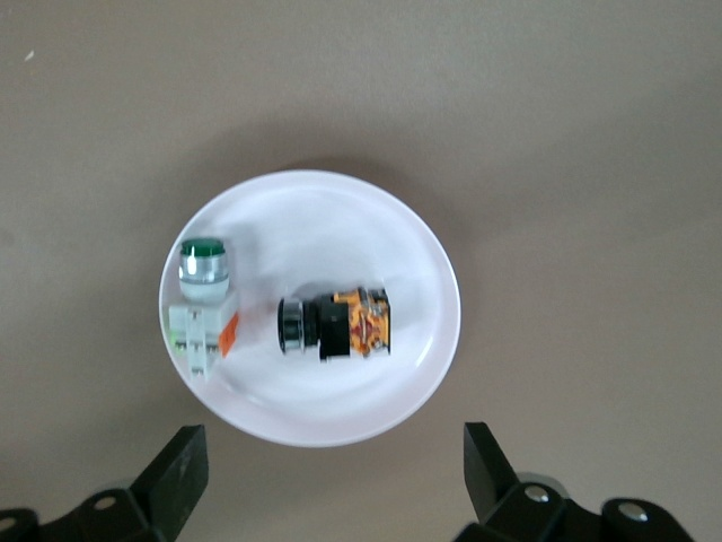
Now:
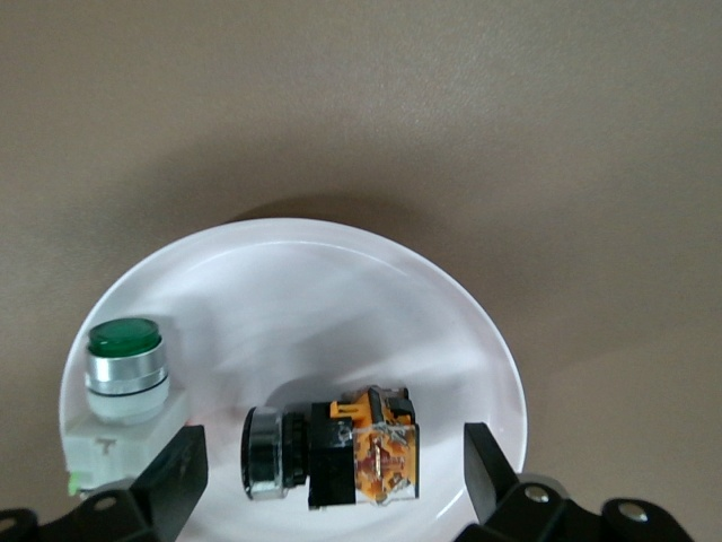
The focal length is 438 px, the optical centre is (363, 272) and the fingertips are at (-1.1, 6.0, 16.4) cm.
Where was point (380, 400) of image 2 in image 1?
[366, 292]
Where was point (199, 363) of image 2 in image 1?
[246, 270]
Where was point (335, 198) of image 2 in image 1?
[339, 159]
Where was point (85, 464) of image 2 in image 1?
[181, 325]
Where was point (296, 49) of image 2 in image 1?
[313, 62]
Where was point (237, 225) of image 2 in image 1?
[275, 175]
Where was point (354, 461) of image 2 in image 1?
[349, 328]
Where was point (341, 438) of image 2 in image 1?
[341, 314]
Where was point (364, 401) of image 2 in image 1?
[356, 293]
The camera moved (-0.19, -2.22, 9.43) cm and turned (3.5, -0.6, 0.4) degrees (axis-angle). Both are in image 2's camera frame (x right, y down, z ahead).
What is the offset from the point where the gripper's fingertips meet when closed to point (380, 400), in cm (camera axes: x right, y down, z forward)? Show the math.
In image 1: (366, 292)
Lens distortion: small
With the camera's turn undone = (366, 292) rotated by (-3.5, 0.6, -0.4) degrees = (371, 319)
Parallax in y = 319 - 400 = -81 px
Pixels from centre = 319 - 272 = 47 px
Depth = (focal length · move down - pixels from centre · move ahead) / parallax = (438 · (-2.22) - 47 · 9.43) / (-81) = (-972.36 - 443.21) / (-81) = -1415.57 / (-81) = 17.5 cm
Right of the camera = (x - centre x) · depth / focal length = (380 - 363) · 17.5 / 438 = 0.7 cm
Down from the camera = (y - centre y) · depth / focal length = (400 - 272) · 17.5 / 438 = 5.1 cm
Offset = (right, down, depth) - fingertips = (0.7, 5.1, 17.5) - (-1.1, 6.0, 16.4) = (1.8, -0.9, 1.1) cm
Between the fingers? maybe
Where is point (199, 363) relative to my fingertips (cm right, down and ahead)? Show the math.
In image 1: (246, 270)
Lens distortion: small
With the camera's turn undone = (246, 270) rotated by (-3.5, 0.6, -0.4) degrees = (251, 298)
Parallax in y = 298 - 363 = -65 px
Pixels from centre = 298 - 272 = 26 px
Depth = (focal length · move down - pixels from centre · move ahead) / parallax = (438 · (-2.22) - 26 · 9.43) / (-65) = (-972.36 - 245.18) / (-65) = -1217.54 / (-65) = 18.7 cm
Right of the camera = (x - centre x) · depth / focal length = (199 - 363) · 18.7 / 438 = -7.0 cm
Down from the camera = (y - centre y) · depth / focal length = (363 - 272) · 18.7 / 438 = 3.9 cm
Offset = (right, down, depth) - fingertips = (-7.0, 3.9, 18.7) - (-1.1, 6.0, 16.4) = (-5.9, -2.1, 2.3) cm
Between the fingers? no
